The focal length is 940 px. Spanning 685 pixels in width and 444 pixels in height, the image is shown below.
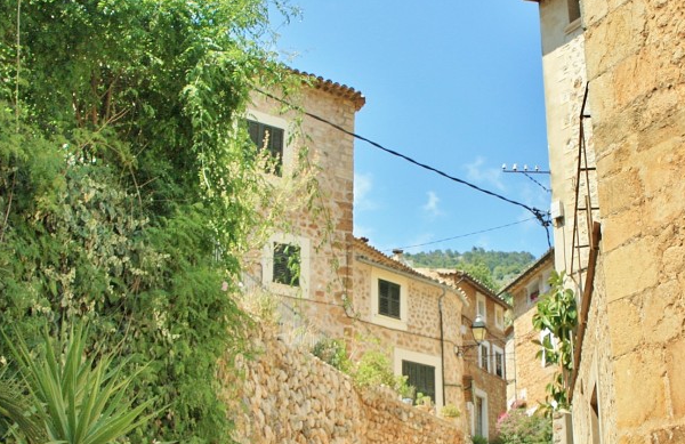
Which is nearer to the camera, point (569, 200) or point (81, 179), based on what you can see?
point (81, 179)

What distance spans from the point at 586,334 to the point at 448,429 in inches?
353

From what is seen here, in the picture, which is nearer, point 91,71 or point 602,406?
point 602,406

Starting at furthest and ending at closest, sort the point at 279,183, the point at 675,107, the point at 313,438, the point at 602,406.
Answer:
1. the point at 279,183
2. the point at 313,438
3. the point at 602,406
4. the point at 675,107

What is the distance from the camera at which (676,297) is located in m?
3.68

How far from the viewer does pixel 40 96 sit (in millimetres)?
8275

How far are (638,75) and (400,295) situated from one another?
62.6 ft

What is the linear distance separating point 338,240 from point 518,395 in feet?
37.2

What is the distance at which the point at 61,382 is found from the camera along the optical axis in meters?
4.82

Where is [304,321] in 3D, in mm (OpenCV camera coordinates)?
(-592, 1551, 14709)

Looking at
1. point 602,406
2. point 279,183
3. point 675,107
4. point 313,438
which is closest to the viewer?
point 675,107

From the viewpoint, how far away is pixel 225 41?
9.03 metres

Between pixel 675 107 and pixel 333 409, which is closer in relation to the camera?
pixel 675 107

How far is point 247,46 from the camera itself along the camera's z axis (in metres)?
9.22

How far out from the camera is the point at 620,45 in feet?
13.7

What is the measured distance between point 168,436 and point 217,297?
1.29 metres

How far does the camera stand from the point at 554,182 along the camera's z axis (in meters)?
12.9

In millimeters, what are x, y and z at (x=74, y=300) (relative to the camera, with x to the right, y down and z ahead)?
(-2054, 613, 7418)

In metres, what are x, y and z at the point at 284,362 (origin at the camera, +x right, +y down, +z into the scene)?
(-0.69, 1.70, 11.38)

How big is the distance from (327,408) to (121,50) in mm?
5690

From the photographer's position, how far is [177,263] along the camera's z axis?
826 centimetres

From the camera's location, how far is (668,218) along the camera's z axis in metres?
3.78

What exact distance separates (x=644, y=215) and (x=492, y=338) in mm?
25584
